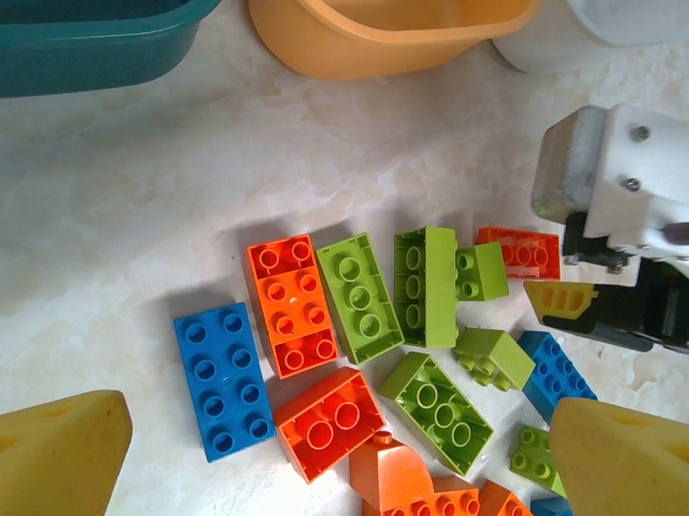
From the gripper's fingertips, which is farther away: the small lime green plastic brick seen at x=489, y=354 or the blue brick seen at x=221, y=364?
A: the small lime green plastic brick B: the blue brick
A
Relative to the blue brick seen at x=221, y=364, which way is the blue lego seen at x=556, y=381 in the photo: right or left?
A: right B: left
A
